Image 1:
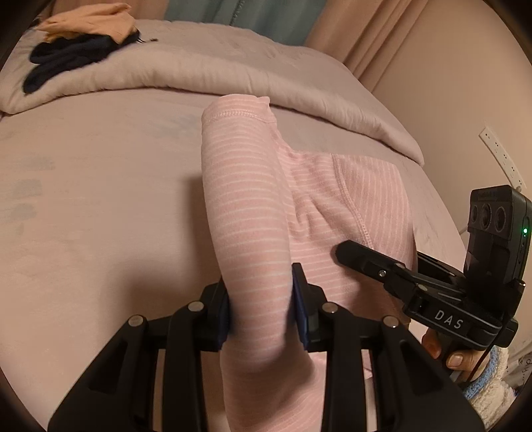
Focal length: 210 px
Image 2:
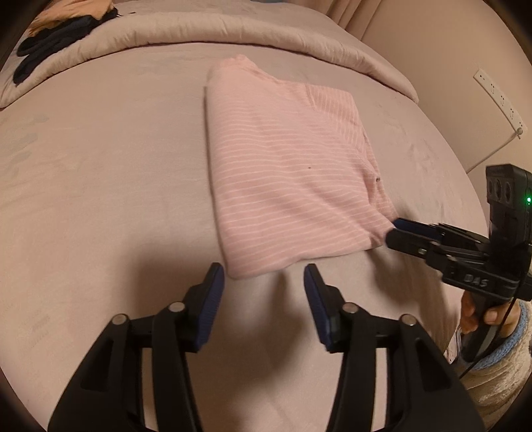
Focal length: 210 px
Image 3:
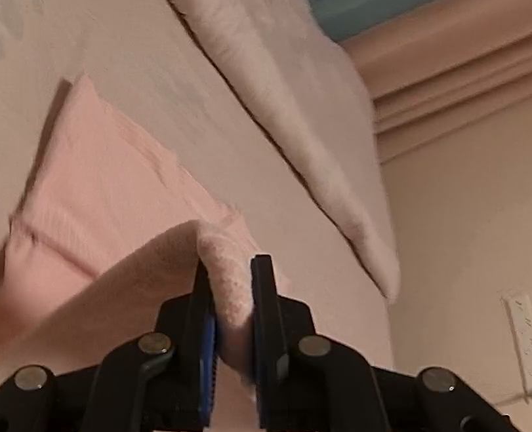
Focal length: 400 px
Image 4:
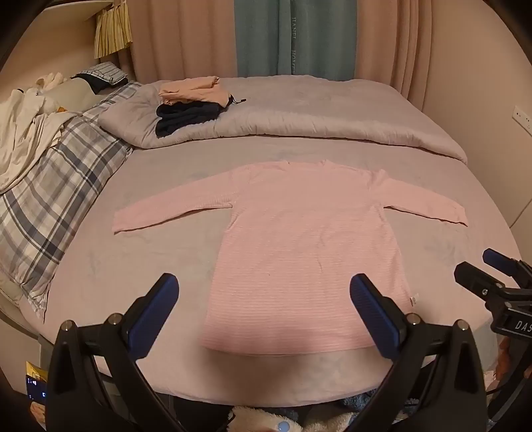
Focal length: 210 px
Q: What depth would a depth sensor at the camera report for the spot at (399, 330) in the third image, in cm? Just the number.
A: 148.2
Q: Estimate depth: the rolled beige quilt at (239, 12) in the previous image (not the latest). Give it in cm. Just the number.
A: 56.3
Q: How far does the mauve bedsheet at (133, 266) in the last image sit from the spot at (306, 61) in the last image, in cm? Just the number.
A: 135.2
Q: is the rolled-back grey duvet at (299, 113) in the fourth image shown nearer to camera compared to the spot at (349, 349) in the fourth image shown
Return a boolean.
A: False
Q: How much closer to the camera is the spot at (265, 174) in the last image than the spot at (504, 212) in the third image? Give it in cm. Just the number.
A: 98.2
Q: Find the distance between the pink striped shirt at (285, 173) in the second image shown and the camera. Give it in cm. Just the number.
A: 15.6
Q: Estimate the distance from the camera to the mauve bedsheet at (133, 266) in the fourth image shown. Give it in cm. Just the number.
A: 33.7
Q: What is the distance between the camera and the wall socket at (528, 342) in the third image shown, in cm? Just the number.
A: 123.5
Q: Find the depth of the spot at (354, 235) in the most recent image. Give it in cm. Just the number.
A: 35.3
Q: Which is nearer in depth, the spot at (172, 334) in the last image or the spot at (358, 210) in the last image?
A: spot at (172, 334) in the last image
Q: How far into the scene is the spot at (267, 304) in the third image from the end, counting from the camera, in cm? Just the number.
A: 12.7
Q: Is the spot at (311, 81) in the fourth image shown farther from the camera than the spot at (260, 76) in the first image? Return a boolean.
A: True
